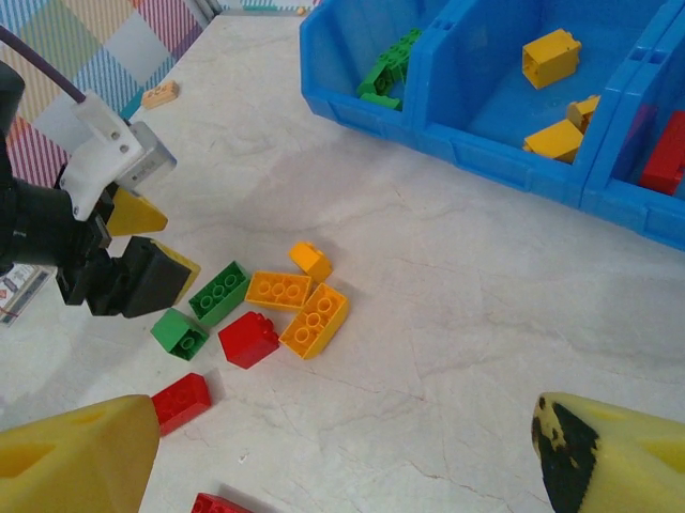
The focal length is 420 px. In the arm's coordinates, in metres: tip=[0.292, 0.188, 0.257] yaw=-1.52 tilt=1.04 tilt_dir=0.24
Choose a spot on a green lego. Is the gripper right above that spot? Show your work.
Green lego: at (222, 294)
Spot straight below the gripper: (456, 481)
Gap right in the picture ≈ -0.199 m
Gap up in the picture ≈ 0.169 m
Picture right, in the arm's axes = (cos(yaw), sin(yaw)) = (cos(-1.52), sin(-1.52)) = (0.051, -0.999)
Picture up, in the arm's axes = (-sin(yaw), cos(yaw)) = (0.999, 0.051)
Move = gap right × picture right + gap up × picture up = -0.199 × (0.051, -0.999) + 0.169 × (0.999, 0.051) = (0.159, 0.207) m
Target = tip + move = (0.292, 0.188) + (0.159, 0.207) = (0.451, 0.395) m
Length of the move = √(0.159² + 0.207²) = 0.261 m
Lined up (within 0.02 m)? 0.261 ≥ 0.02, so no
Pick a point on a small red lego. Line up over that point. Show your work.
Small red lego: at (248, 339)
Spot straight below the gripper: (456, 481)
Gap right in the picture ≈ -0.157 m
Gap up in the picture ≈ 0.114 m
Picture right, in the arm's axes = (cos(yaw), sin(yaw)) = (cos(-1.52), sin(-1.52)) = (0.051, -0.999)
Picture up, in the arm's axes = (-sin(yaw), cos(yaw)) = (0.999, 0.051)
Move = gap right × picture right + gap up × picture up = -0.157 × (0.051, -0.999) + 0.114 × (0.999, 0.051) = (0.106, 0.163) m
Target = tip + move = (0.292, 0.188) + (0.106, 0.163) = (0.398, 0.351) m
Length of the move = √(0.106² + 0.163²) = 0.194 m
Lined up before the move (within 0.02 m)? 0.194 ≥ 0.02, so no
